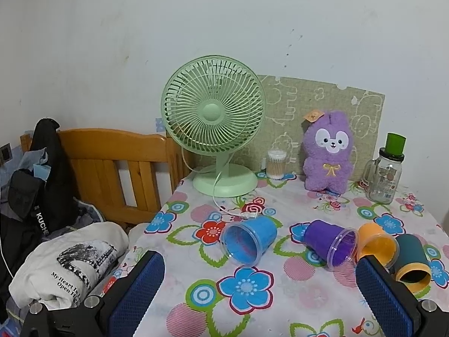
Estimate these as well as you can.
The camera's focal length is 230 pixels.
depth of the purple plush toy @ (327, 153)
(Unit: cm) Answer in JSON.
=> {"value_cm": 57.8}
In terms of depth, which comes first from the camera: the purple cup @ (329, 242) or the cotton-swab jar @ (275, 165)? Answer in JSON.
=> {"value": "purple cup"}
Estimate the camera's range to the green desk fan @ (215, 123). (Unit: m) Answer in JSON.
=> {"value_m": 0.441}
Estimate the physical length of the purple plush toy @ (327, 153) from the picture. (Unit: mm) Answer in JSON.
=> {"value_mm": 224}
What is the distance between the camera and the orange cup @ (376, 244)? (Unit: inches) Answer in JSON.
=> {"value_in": 14.9}
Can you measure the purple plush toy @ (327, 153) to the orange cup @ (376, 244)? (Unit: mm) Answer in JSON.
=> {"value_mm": 279}
